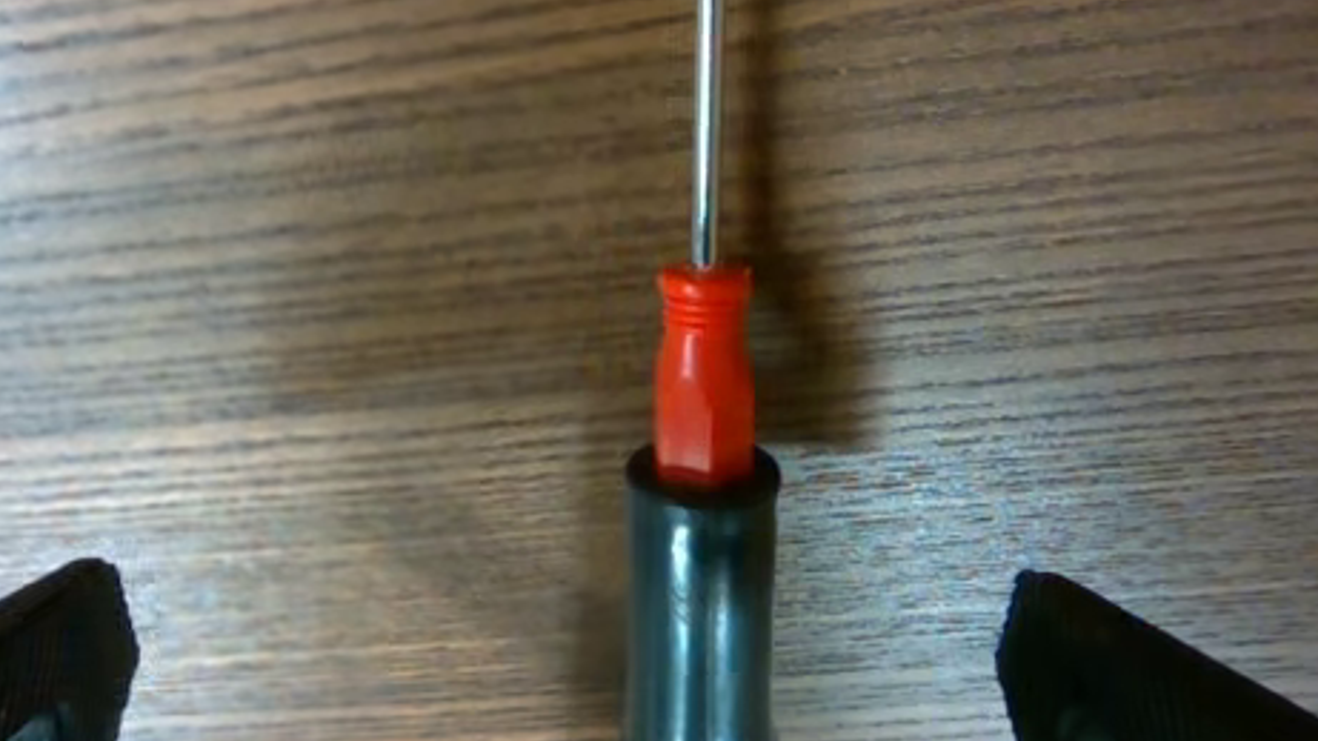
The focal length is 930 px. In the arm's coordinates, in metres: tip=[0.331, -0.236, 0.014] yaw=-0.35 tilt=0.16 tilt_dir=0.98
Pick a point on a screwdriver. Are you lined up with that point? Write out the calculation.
Screwdriver: at (704, 376)
Spot straight below the gripper: (555, 489)
Gap right in the picture ≈ 0.016 m
Gap up in the picture ≈ 0.021 m
Picture right, in the arm's axes = (cos(yaw), sin(yaw)) = (cos(-0.35), sin(-0.35)) = (0.939, -0.343)
Picture up, in the arm's axes = (-sin(yaw), cos(yaw)) = (0.343, 0.939)
Move = gap right · picture right + gap up · picture up = 0.016 · (0.939, -0.343) + 0.021 · (0.343, 0.939) = (0.022, 0.014) m
Goal = tip + move = (0.331, -0.236) + (0.022, 0.014) = (0.353, -0.222) m
Length of the move = √(0.022² + 0.014²) = 0.026 m
Lined up (within 0.02 m)? 0.026 ≥ 0.02, so no
